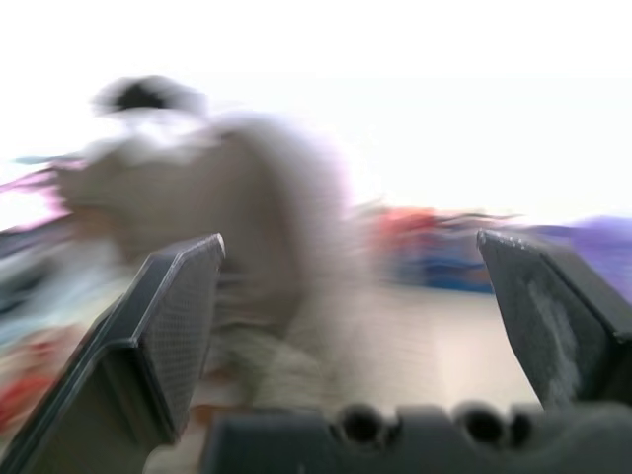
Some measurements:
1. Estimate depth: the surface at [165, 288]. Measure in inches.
2.7 in, roughly.
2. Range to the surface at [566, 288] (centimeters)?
About 6.7 cm from the camera.
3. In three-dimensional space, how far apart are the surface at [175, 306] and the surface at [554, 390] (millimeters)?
roughly 72 mm
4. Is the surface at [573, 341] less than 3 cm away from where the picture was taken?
No.
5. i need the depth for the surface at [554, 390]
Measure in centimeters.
Maybe 7.0 cm.
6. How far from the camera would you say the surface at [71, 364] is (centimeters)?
That's 5.9 cm.
